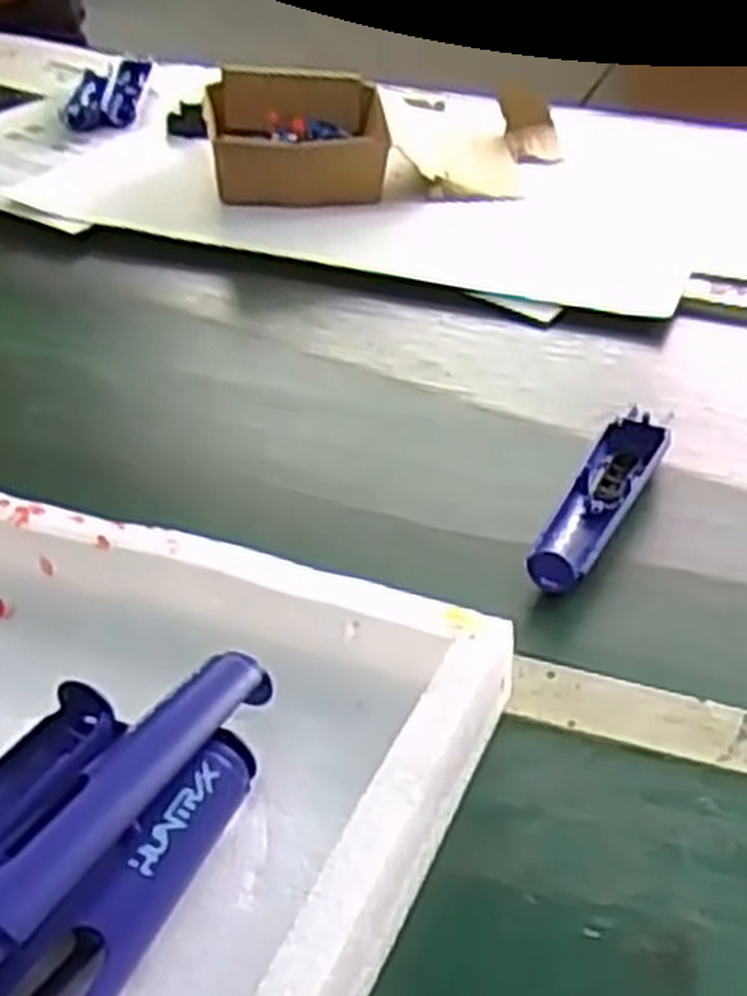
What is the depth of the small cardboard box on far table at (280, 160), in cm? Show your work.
Edges: (209, 137), (390, 137)
Actual size ~ 15.7 cm
Apparent size = 390 - 209 = 181 px
Focal length ~ 1110 px
Distance = focal length * actual size / apparent size = 1110 * 15.7 / 181 = 96.3 cm
